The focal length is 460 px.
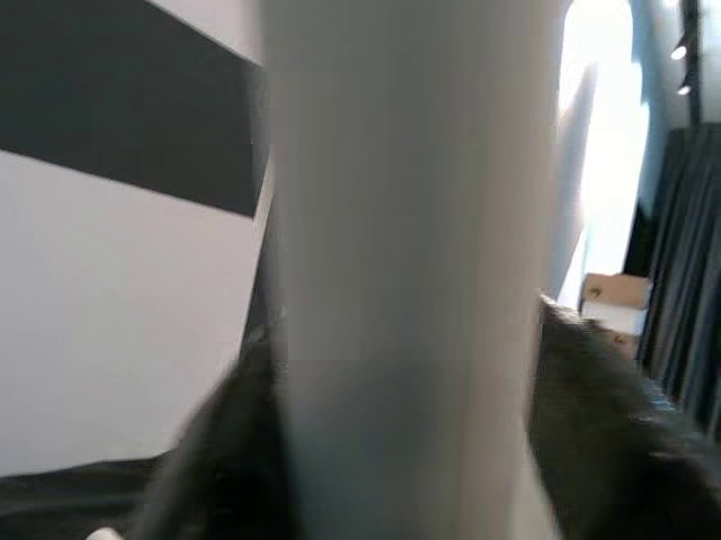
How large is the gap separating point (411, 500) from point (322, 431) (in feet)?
0.049

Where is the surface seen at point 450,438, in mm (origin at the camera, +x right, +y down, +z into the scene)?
(10, 22, 59)

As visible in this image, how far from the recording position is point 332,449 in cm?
6.0

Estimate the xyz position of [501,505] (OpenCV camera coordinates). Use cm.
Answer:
(2.0, 3.6, 7.0)

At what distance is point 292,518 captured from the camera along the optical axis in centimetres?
6.3

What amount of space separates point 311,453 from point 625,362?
47 mm

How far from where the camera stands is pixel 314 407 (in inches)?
2.38

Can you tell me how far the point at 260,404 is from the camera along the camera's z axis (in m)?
0.061

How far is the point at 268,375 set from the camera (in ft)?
0.214

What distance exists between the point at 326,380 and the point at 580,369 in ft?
0.125

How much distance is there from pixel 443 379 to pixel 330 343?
15mm

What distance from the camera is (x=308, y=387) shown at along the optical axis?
6.0 centimetres

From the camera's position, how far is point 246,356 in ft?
0.234

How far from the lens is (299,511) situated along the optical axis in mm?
64

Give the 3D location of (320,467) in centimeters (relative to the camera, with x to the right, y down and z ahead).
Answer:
(-0.7, 2.7, 6.2)

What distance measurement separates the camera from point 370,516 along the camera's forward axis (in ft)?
0.199

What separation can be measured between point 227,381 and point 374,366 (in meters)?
0.023
